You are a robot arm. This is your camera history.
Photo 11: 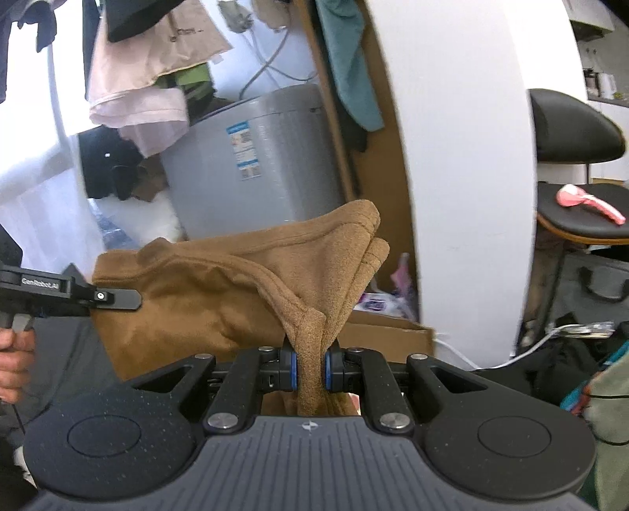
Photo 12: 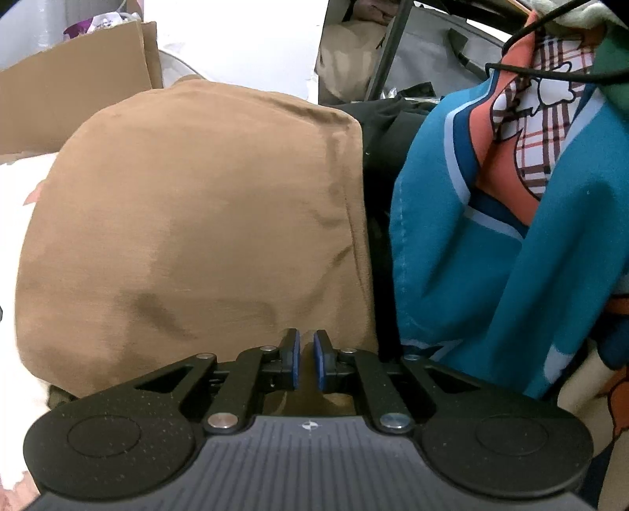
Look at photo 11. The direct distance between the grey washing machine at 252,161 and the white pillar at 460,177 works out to 48.9cm.
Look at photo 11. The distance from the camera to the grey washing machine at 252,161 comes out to 68.7cm.
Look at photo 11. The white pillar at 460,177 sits 44.8cm from the camera.
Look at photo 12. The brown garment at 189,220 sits 17.7cm from the camera.
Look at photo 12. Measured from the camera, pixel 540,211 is 9.2cm away.
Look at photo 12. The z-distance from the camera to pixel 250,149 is 22.5cm.
